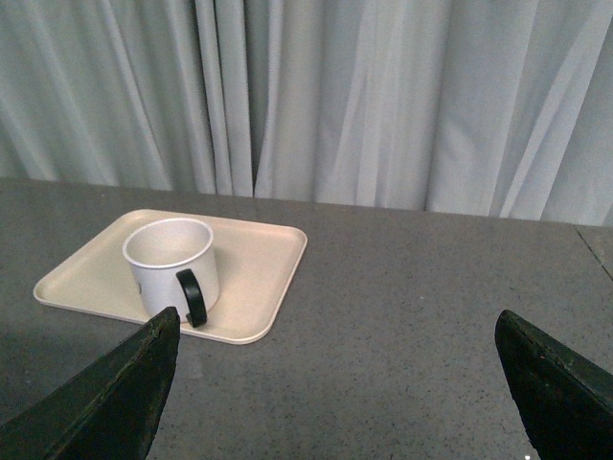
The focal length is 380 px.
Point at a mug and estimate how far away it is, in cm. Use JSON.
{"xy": [169, 253], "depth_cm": 46.3}
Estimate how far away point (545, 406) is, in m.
0.081
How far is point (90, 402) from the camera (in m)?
0.066
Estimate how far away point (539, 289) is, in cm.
46.8
